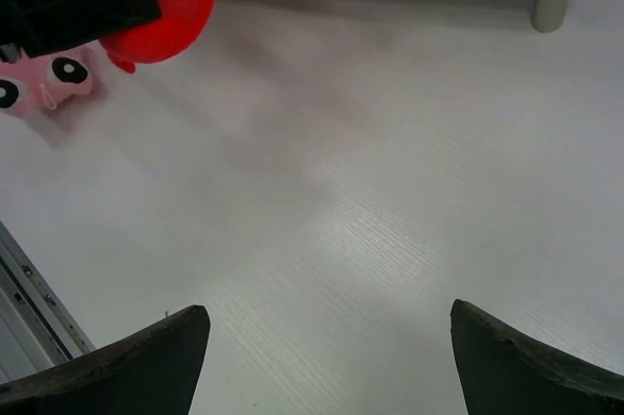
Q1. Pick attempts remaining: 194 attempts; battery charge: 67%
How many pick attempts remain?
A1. 194 attempts

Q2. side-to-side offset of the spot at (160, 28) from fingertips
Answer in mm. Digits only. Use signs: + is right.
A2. -119

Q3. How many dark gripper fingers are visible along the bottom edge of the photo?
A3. There are two dark gripper fingers visible.

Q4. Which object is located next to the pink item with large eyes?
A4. A red, rounded object

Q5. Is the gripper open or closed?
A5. The gripper is open.

